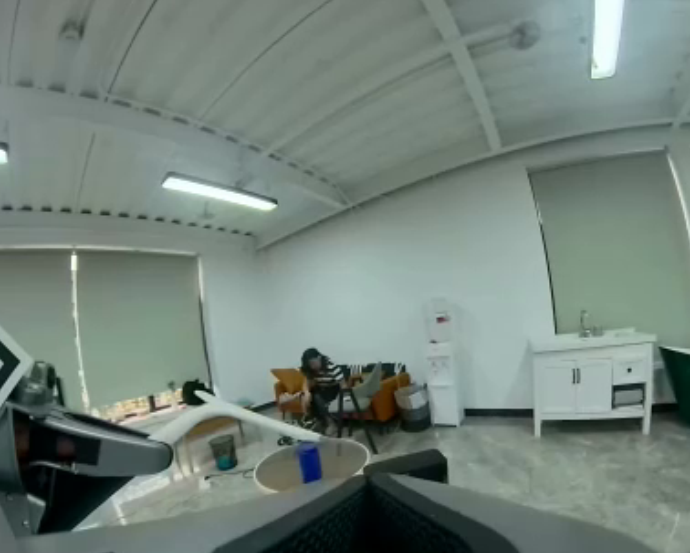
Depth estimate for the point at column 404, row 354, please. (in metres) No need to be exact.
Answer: The point at column 404, row 354 sits about 2.95 metres away.
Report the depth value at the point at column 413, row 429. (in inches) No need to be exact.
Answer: Close to 90 inches.
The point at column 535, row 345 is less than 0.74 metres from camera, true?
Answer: no
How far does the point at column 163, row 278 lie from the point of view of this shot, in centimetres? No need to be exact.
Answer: Its depth is about 333 centimetres.
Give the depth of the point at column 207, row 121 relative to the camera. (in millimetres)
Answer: Around 1997 millimetres.
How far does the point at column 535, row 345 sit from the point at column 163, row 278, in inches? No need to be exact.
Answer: The distance is about 164 inches.
